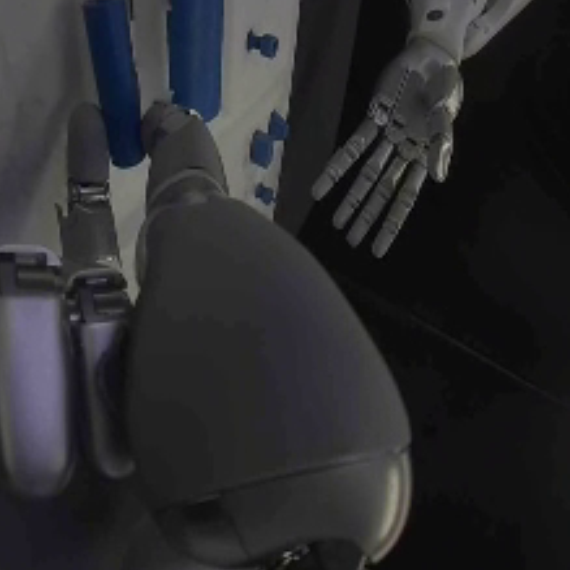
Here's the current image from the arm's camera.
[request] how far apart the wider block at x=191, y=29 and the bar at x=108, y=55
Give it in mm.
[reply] 44
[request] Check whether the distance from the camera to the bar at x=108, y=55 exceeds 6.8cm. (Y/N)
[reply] Y
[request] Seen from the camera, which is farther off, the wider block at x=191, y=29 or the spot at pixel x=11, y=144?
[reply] wider block at x=191, y=29
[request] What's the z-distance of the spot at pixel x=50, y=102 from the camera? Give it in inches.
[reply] 4.1
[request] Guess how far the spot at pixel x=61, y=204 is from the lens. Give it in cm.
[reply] 12.5
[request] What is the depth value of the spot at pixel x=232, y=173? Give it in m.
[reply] 0.283
